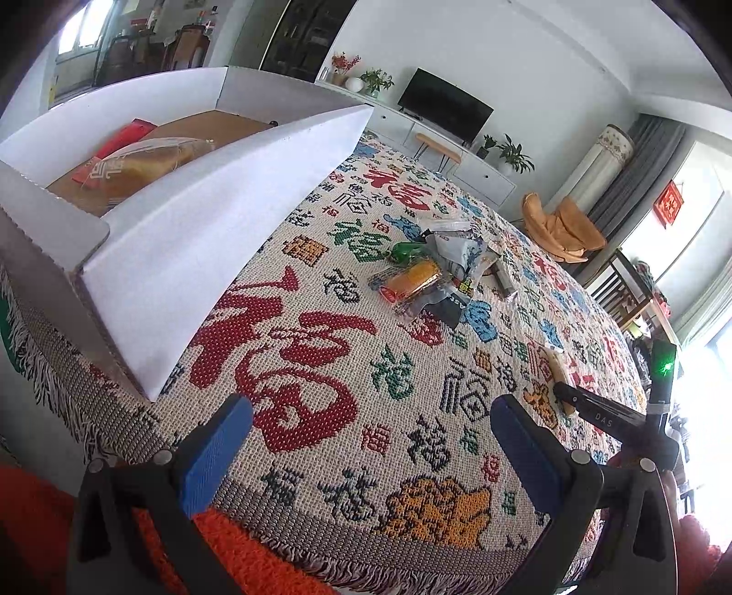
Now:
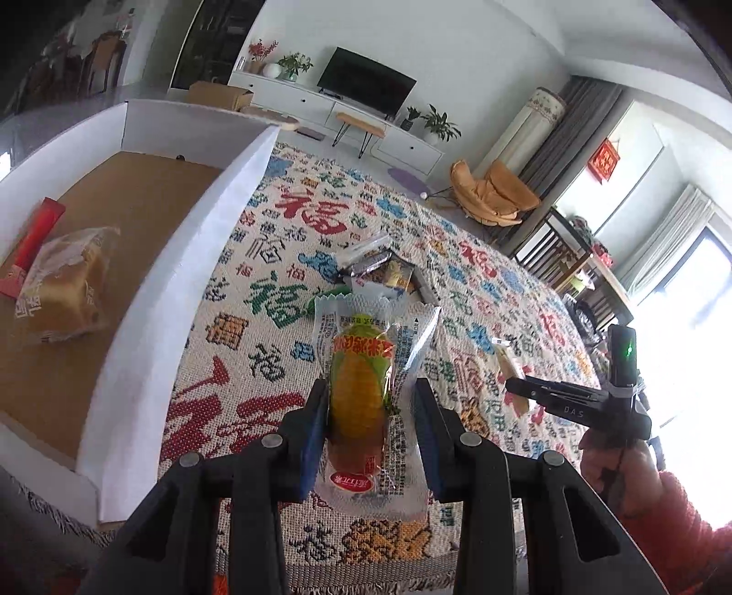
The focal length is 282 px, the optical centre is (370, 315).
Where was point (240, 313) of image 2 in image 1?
[322, 241]
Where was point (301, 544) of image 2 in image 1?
[333, 491]
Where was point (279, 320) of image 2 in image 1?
[360, 256]
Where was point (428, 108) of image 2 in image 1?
[504, 138]
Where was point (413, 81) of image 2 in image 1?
[490, 110]
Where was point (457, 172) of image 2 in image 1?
[529, 204]
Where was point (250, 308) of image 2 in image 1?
[333, 239]
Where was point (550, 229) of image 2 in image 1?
[614, 272]
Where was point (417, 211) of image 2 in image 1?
[494, 216]
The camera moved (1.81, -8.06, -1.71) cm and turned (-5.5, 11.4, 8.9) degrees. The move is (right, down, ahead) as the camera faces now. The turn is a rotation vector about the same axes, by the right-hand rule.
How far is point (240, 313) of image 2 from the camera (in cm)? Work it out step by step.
Match in image 1: (322, 241)
Lens distortion: too large to triangulate
Depth ≈ 25.2 cm
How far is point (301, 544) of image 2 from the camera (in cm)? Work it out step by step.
Match in image 1: (333, 491)
Lens distortion: too large to triangulate
Depth ≈ 15.1 cm
